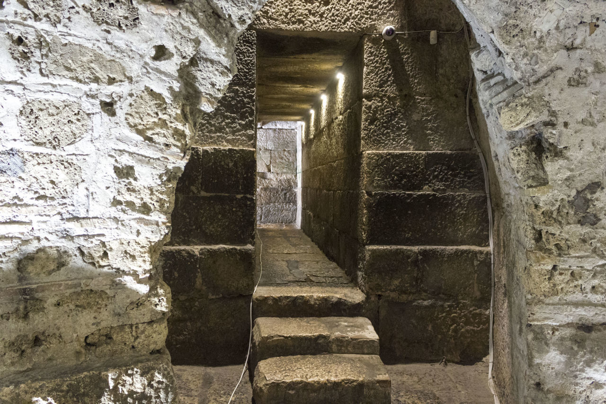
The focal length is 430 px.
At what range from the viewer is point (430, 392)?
2844 mm

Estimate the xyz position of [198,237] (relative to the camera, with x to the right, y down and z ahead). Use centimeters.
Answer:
(-73, 25, 303)

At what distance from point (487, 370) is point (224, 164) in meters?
2.39

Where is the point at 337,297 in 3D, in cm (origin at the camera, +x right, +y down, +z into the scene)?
(25, 69, 311)

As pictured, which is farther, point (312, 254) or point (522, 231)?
point (312, 254)

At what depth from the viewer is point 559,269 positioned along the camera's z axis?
2.12 meters

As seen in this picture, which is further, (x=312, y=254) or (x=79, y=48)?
(x=312, y=254)

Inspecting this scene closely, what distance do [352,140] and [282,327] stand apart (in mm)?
1562

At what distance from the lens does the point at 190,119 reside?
163cm

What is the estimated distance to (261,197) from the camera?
25.7ft

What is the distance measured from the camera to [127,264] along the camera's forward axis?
1534 mm

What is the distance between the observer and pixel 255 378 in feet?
8.45

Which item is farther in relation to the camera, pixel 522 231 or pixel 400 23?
pixel 400 23

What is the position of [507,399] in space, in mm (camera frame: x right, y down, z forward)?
(1241, 1199, 2623)

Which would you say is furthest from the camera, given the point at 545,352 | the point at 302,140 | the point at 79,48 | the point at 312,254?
the point at 302,140

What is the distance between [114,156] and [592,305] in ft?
7.35

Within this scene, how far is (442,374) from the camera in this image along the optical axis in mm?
3062

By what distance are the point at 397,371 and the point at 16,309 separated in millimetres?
2516

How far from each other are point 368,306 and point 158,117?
2.17 metres

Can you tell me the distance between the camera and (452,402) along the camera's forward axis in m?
2.74

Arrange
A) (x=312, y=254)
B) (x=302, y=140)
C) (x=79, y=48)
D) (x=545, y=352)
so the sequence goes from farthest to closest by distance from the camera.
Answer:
(x=302, y=140), (x=312, y=254), (x=545, y=352), (x=79, y=48)

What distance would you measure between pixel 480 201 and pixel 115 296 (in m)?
2.49

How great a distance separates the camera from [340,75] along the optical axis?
4.07m
